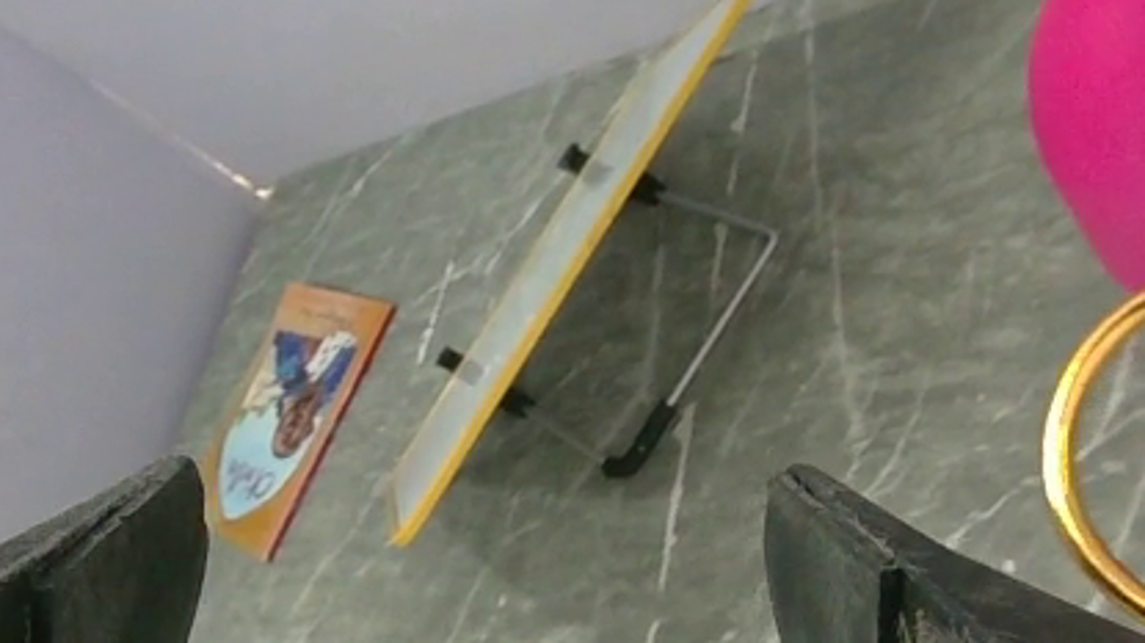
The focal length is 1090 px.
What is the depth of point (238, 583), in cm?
74.5
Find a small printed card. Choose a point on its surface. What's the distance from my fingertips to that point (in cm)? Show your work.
Where the fingertips would meet: pixel (502, 476), depth ≈ 14.9 cm
Small printed card: pixel (324, 335), depth ≈ 80.3 cm
Forward = object depth − fingertip depth = 80.3 − 14.9 = 65.4 cm
Right of the fingertips ≈ -14.6 cm
Down from the fingertips ≈ -3.1 cm
Straight-line distance = √(forward² + right² + down²) = √(65.4² + (-14.6)² + (-3.1)²) = 67.1 cm
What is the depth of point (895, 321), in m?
0.503
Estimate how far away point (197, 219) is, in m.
0.976
